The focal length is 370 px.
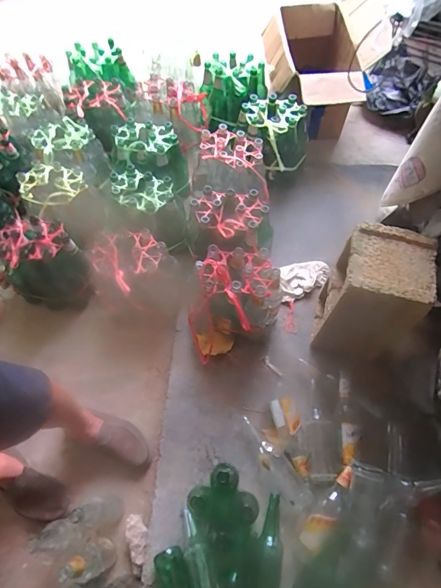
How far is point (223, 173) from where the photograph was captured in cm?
126.6

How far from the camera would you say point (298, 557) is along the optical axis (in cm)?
86.0

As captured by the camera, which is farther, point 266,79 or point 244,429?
point 266,79

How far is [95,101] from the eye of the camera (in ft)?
4.458

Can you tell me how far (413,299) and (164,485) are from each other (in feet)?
2.554

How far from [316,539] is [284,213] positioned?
1.043 m

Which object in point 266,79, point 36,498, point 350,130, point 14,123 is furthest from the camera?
point 350,130

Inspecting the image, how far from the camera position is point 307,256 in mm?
1365

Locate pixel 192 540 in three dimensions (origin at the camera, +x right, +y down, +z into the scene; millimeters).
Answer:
(-66, 582, 881)

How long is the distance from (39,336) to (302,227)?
3.213 ft

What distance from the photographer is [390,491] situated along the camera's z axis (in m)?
0.934

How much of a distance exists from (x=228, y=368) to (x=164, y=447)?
0.936ft

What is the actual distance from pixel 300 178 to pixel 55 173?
2.920 feet

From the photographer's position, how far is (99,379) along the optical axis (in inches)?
45.43

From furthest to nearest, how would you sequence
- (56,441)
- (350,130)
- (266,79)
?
1. (350,130)
2. (266,79)
3. (56,441)

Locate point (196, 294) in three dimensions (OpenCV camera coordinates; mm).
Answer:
(-74, 1, 1154)

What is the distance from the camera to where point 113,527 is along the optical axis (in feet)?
3.097

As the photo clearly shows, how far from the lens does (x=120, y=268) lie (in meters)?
1.042

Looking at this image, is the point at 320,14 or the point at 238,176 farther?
the point at 320,14

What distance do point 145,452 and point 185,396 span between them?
184 millimetres

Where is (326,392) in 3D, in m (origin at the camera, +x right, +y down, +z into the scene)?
(0.298, 0.279, 1.051)

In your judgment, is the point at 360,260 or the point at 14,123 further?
the point at 14,123

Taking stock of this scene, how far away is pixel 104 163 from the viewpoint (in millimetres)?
1372
